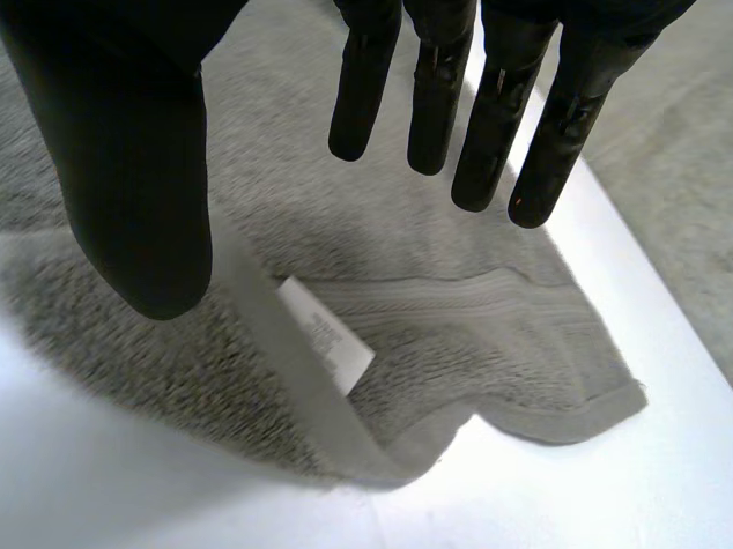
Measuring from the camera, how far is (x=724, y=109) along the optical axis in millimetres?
532

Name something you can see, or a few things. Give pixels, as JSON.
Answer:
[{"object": "woven band", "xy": [495, 301]}, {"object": "white label", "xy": [324, 335]}]

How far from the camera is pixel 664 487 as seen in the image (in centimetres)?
38.0

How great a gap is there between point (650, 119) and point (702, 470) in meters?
0.426

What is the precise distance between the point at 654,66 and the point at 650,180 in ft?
0.488

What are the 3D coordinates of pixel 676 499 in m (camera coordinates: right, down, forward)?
(0.260, 0.189, 0.380)

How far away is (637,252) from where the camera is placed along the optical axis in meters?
0.580

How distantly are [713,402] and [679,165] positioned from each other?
0.937 ft

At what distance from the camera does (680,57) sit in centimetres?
56.6

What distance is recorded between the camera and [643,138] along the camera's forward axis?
59.7cm

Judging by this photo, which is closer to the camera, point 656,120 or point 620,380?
point 620,380

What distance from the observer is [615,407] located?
1.323 feet

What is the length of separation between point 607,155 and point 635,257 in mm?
156

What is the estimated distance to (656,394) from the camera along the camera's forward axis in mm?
441

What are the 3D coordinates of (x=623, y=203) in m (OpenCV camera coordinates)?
(0.348, -0.095, 0.614)

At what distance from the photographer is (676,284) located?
56.5 centimetres
